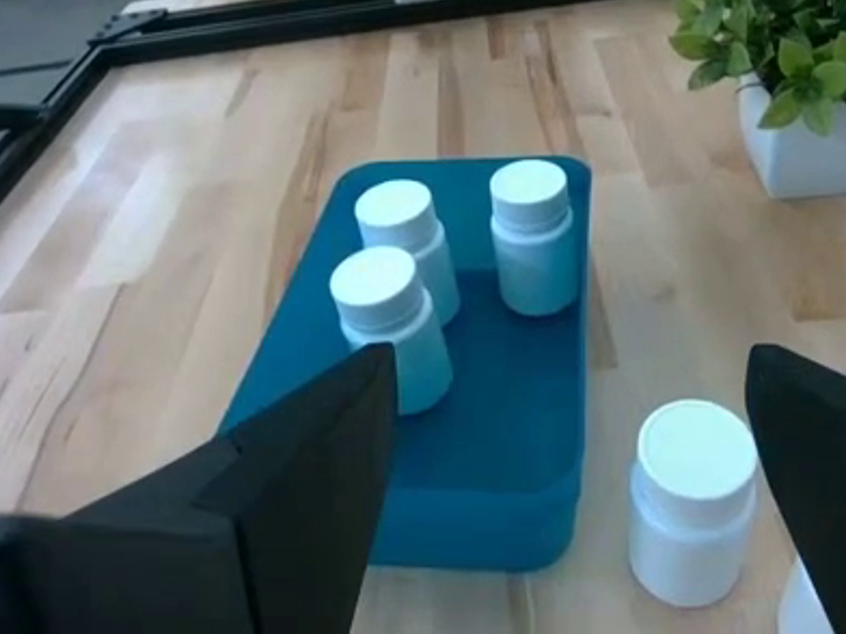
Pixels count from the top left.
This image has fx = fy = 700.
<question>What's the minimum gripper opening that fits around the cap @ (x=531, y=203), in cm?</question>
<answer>To grasp the cap @ (x=531, y=203), the gripper must open about 3.4 centimeters.</answer>
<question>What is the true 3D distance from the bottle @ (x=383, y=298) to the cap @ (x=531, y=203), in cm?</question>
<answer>The bottle @ (x=383, y=298) and the cap @ (x=531, y=203) sit about 8.2 centimeters from each other.</answer>
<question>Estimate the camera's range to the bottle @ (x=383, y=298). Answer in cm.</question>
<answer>From where the picture was taken, the bottle @ (x=383, y=298) is about 27.6 centimeters away.</answer>
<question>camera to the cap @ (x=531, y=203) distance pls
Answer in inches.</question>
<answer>Relative to the camera, the cap @ (x=531, y=203) sits at a depth of 12.4 inches.</answer>
